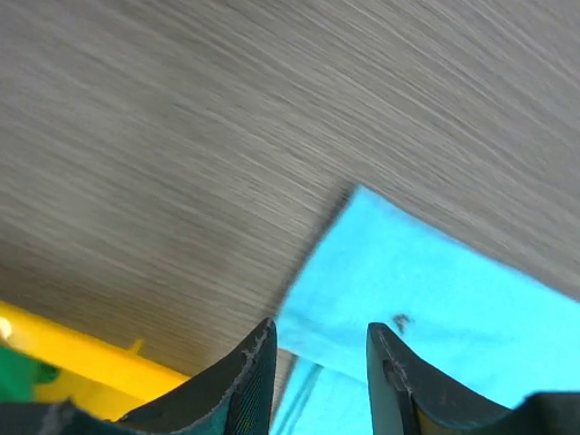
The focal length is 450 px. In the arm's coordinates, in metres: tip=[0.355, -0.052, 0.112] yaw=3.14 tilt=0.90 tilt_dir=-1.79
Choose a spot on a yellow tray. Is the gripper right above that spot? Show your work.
Yellow tray: pixel (105, 379)
Going straight down, the gripper lands at: (278, 311)
Offset right in the picture ≈ -0.073 m
Offset up in the picture ≈ -0.018 m
Picture right, in the arm's axes = (cos(yaw), sin(yaw)) = (cos(3.14), sin(3.14)) = (-1.000, 0.002)
Picture up, in the arm's axes = (-sin(yaw), cos(yaw)) = (-0.002, -1.000)
Move = offset right · picture right + offset up · picture up = -0.073 · (-1.000, 0.002) + (-0.018) · (-0.002, -1.000) = (0.073, 0.018) m
New position = tip + move = (0.355, -0.052) + (0.073, 0.018) = (0.428, -0.034) m
Length of the move = √(0.073² + 0.018²) = 0.075 m
Lined up (within 0.02 m)? 0.075 ≥ 0.02, so no
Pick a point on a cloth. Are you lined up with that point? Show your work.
Cloth: pixel (501, 333)
Going straight down, the gripper lands at: (278, 311)
Offset right in the picture ≈ 0.138 m
Offset up in the picture ≈ -0.017 m
Picture right, in the arm's axes = (cos(yaw), sin(yaw)) = (cos(3.14), sin(3.14)) = (-1.000, 0.002)
Picture up, in the arm's axes = (-sin(yaw), cos(yaw)) = (-0.002, -1.000)
Move = offset right · picture right + offset up · picture up = 0.138 · (-1.000, 0.002) + (-0.017) · (-0.002, -1.000) = (-0.138, 0.017) m
New position = tip + move = (0.355, -0.052) + (-0.138, 0.017) = (0.217, -0.035) m
Length of the move = √((-0.138)² + 0.017²) = 0.139 m
Lined up (within 0.02 m)? 0.139 ≥ 0.02, so no
